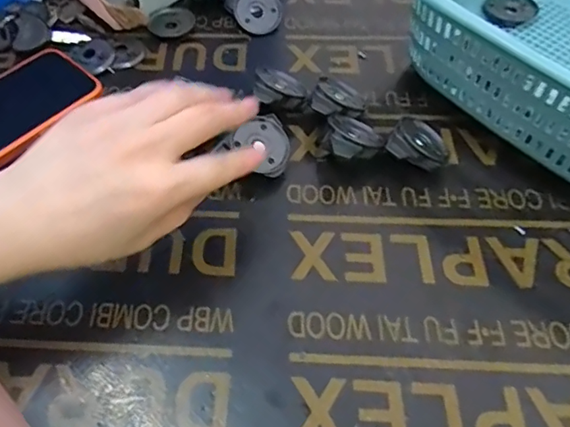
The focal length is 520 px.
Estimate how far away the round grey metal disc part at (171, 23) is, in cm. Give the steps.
Edge pixels: (147, 23), (195, 23)
Physical size ≈ 4.3 cm
Size in pixels = 195 - 147 = 48 px
Distance = focal length × physical size / size in pixels = 520 × 4.3 / 48 = 46.6 cm
